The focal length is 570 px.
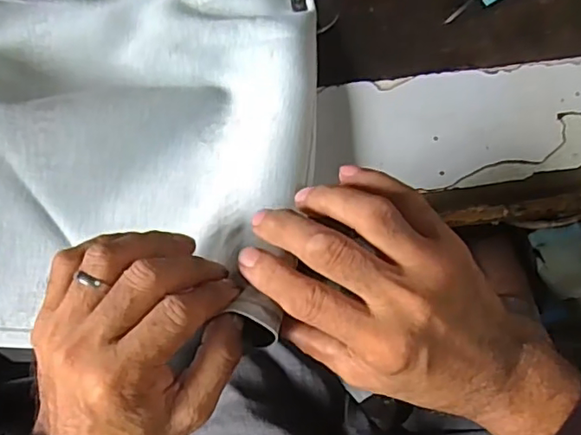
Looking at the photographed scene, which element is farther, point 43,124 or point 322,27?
point 322,27

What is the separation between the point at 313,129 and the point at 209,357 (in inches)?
6.72

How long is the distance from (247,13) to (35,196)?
0.214m

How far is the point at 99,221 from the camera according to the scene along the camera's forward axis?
38.0 cm

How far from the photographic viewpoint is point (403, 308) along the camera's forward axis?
10.33 inches

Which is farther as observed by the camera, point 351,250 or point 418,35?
point 418,35

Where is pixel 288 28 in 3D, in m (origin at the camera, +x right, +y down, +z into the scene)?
(0.000, -0.136, 0.427)

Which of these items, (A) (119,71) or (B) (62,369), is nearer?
(B) (62,369)

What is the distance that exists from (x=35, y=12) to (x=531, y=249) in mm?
487

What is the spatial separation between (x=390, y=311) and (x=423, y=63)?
0.234 m

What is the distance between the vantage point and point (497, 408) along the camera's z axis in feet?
0.943

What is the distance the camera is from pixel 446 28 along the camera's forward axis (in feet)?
1.455

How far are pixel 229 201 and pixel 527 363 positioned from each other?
197 millimetres

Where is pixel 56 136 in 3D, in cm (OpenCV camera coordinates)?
(-14.9, -5.1, 37.6)

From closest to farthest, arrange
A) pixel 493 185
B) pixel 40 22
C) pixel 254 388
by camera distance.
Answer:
pixel 493 185, pixel 40 22, pixel 254 388

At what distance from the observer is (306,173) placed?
36.0 cm

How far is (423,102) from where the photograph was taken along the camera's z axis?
0.407m

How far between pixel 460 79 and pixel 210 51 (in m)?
0.185

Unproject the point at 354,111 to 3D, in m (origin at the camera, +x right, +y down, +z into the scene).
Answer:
(0.046, -0.074, 0.407)

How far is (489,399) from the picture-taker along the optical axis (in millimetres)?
288

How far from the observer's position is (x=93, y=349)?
259 mm

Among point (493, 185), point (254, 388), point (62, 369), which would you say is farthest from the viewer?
point (254, 388)

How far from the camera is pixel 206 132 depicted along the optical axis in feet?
1.334
